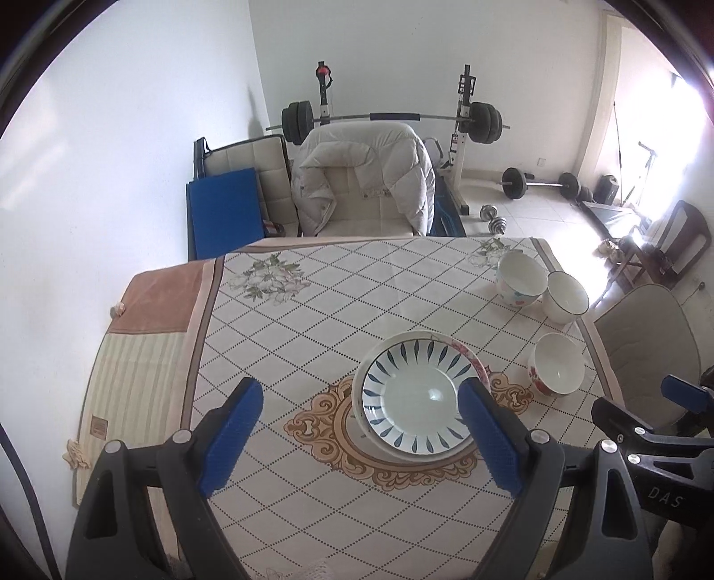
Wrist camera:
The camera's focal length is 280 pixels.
Along the viewing direction, how far away is the spot at pixel (550, 207), in centimeters? Return JSON.
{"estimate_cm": 197.4}

Measure the spot at pixel (487, 329) to the spot at pixel (528, 463), straight line. Report lengths in centimeters. Return JSON.
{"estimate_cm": 45.1}

Which is the closer of the two, the spot at pixel (450, 463) or the spot at pixel (528, 463)? Return JSON.
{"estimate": "spot at pixel (528, 463)"}

